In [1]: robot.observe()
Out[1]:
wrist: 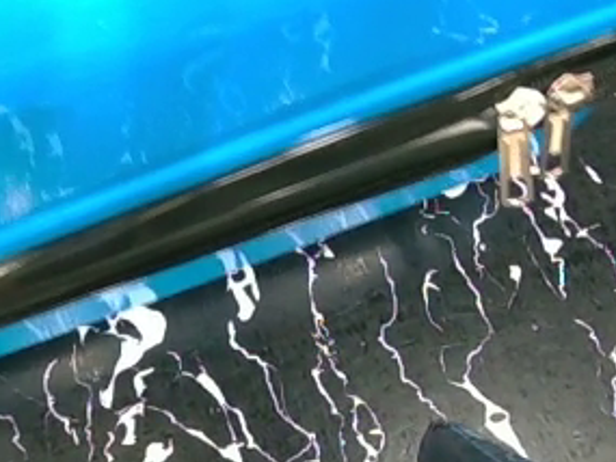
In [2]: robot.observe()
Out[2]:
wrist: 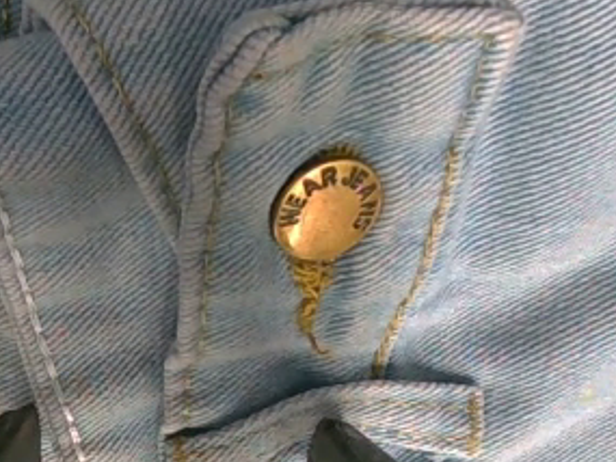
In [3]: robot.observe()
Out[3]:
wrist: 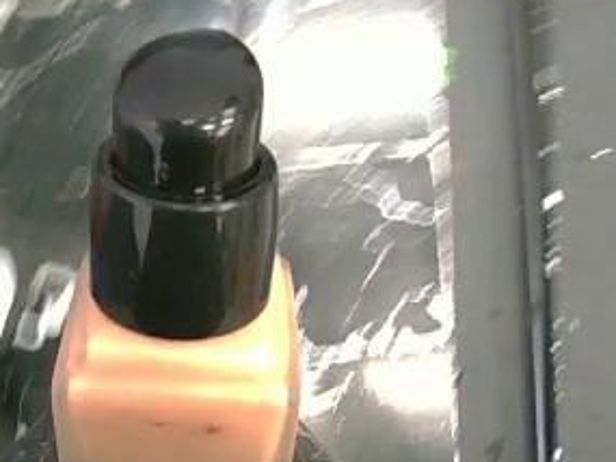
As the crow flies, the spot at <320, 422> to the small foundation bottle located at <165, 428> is 27.7 cm.
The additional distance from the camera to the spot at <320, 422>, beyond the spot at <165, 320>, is 27.1 cm.
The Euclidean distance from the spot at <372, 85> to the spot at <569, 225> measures 10.2 cm.
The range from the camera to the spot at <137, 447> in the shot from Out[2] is 13.8 cm.
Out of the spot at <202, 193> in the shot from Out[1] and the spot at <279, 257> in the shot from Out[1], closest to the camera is the spot at <202, 193> in the shot from Out[1].
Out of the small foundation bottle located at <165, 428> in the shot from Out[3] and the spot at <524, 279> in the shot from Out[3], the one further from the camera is the spot at <524, 279> in the shot from Out[3].
